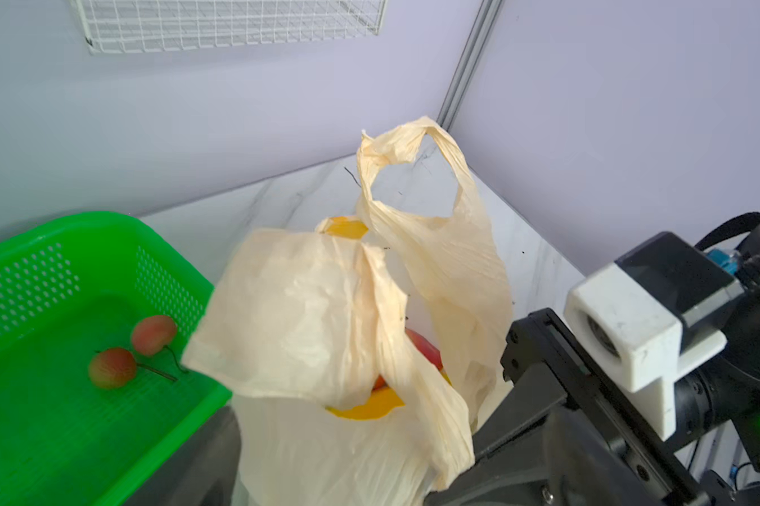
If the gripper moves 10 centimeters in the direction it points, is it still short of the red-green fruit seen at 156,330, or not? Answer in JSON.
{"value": true}

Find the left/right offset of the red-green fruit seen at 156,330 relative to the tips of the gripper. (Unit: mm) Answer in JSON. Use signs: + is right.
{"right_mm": -256}

